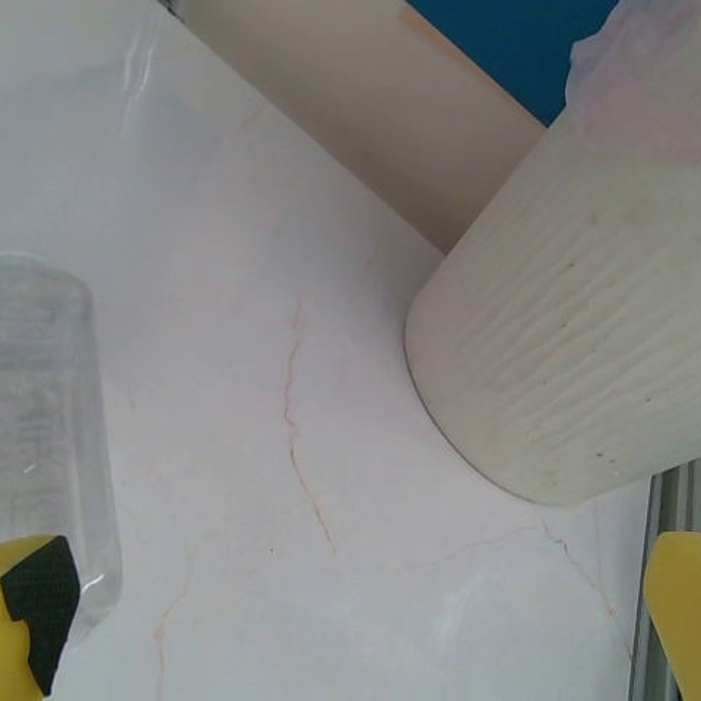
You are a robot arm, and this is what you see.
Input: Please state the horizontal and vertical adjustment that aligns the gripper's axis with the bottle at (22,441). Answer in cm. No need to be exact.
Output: left by 16cm, down by 9cm
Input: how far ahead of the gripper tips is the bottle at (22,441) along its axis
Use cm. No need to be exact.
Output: 16cm
